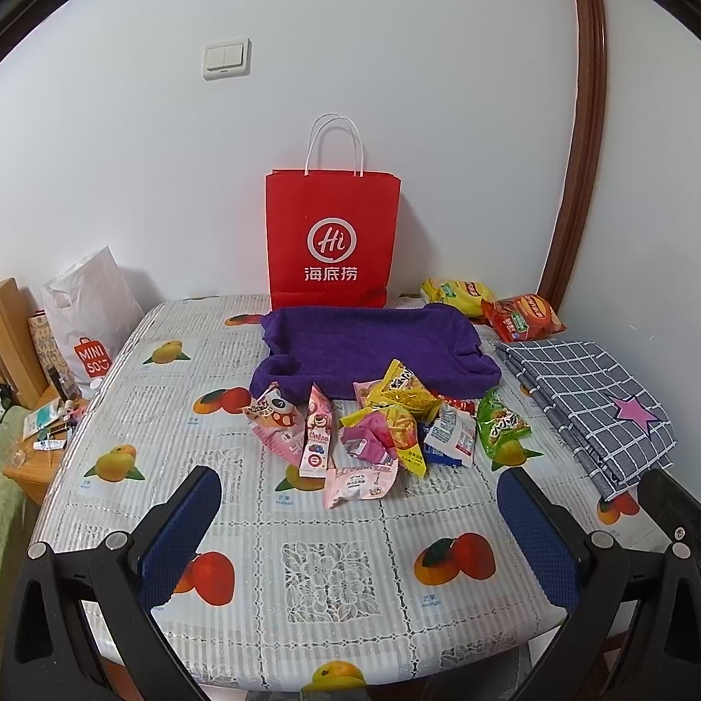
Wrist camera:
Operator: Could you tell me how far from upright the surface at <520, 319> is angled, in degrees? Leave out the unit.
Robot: 61
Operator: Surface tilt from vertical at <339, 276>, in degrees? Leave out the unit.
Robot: 4
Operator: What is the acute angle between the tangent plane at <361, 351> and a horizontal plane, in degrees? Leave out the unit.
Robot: 1
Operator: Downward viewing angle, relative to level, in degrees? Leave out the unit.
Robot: 33
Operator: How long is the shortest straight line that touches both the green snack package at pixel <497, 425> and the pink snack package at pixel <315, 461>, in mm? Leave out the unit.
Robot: 179
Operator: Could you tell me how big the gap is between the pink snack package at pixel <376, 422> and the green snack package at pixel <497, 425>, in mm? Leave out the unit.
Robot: 121
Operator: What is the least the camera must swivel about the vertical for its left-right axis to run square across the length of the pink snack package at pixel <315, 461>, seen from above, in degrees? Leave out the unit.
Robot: 1
